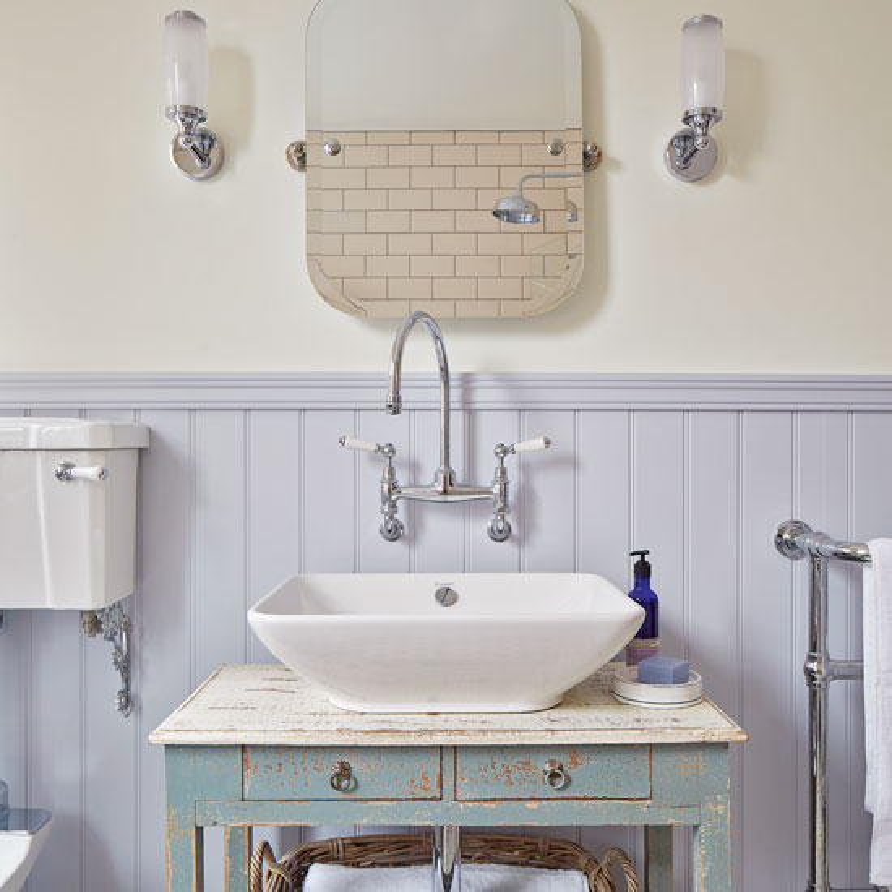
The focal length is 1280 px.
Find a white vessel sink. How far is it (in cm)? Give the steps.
Position in the image: (446, 641)
Edges: (261, 638), (638, 628)
Span in pixels = sqrt((638 - 261)**2 + (638 - 628)**2) = 377 px
Actual span ~ 53.5 cm
Distance from the camera = focal length * actual span / span in pixels = 1280 * 53.5 / 377 = 181.6 cm
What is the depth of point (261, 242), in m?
2.265
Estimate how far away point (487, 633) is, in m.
1.774
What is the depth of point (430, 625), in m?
1.776
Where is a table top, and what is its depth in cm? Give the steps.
Position in the image: (339, 727)
Edges: (174, 712), (743, 732)
Span in pixels = sqrt((743 - 174)**2 + (732 - 712)**2) = 569 px
Actual span ~ 82.9 cm
Distance from the camera = focal length * actual span / span in pixels = 1280 * 82.9 / 569 = 186.5 cm
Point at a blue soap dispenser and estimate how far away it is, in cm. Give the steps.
Position in the image: (651, 613)
Edges: (644, 552), (644, 659)
Span in pixels = 659 - 552 = 107 px
Actual span ~ 17.5 cm
Distance from the camera = focal length * actual span / span in pixels = 1280 * 17.5 / 107 = 209.3 cm
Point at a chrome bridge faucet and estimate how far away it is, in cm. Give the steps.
Position in the image: (445, 467)
Edges: (399, 328), (493, 540)
Span in pixels = sqrt((493 - 399)**2 + (540 - 328)**2) = 232 px
Actual span ~ 39.8 cm
Distance from the camera = focal length * actual span / span in pixels = 1280 * 39.8 / 232 = 219.6 cm
